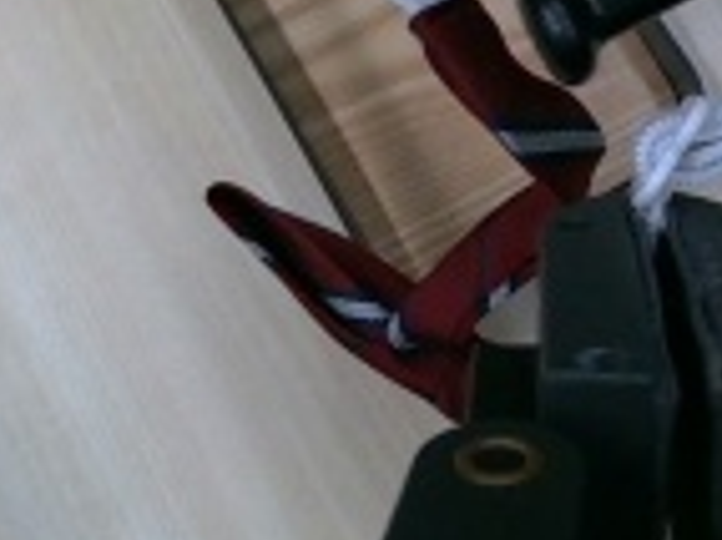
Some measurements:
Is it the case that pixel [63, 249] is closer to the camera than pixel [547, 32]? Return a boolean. False
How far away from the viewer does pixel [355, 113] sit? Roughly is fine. 0.31 meters.
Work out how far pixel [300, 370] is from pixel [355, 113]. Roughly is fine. 0.07 meters.
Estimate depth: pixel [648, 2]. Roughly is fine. 0.10 meters.
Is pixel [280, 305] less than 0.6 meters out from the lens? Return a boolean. True
